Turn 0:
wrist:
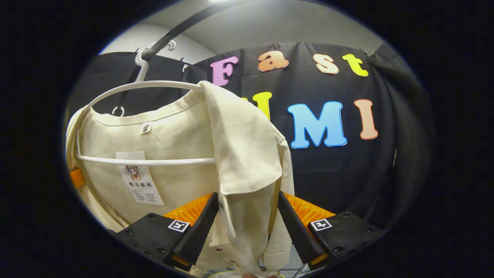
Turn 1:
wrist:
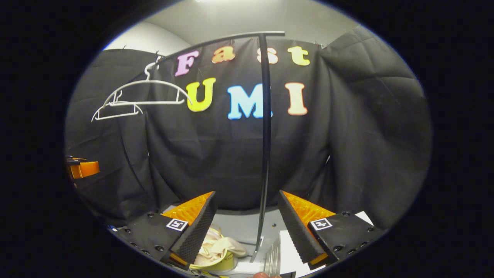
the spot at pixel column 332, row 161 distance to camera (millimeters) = 830
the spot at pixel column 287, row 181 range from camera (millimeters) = 1096
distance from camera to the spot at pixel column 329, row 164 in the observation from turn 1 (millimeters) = 897
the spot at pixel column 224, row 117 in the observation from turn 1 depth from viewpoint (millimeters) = 956
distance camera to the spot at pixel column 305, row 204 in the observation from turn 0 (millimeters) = 98
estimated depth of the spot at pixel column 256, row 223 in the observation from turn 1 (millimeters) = 979
